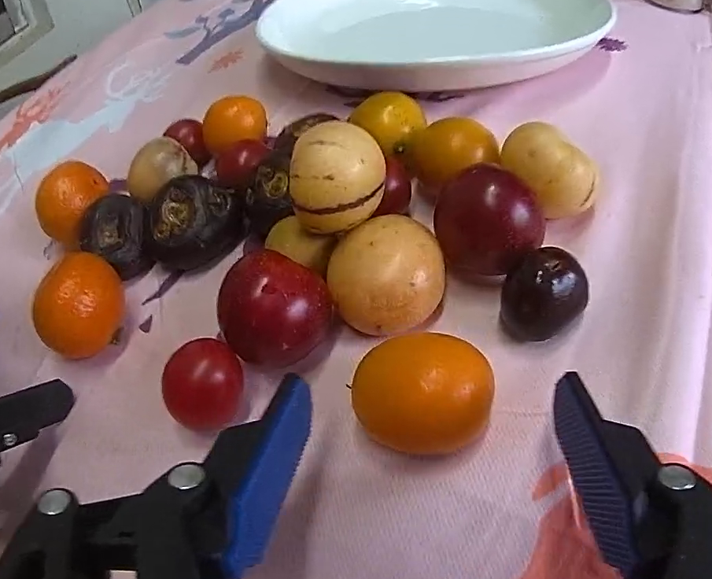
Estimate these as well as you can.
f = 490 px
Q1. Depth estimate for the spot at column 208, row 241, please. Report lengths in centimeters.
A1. The depth is 20.3 cm.

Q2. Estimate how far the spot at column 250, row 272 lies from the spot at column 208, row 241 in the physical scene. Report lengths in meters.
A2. 0.057 m or so.

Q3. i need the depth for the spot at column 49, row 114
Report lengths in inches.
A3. Maybe 14.4 in.

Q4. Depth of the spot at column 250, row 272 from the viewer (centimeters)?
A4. It's about 15.7 cm away.

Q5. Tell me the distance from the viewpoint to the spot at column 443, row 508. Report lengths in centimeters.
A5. It's 12.7 cm away.

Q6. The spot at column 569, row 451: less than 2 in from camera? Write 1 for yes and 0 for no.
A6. 0

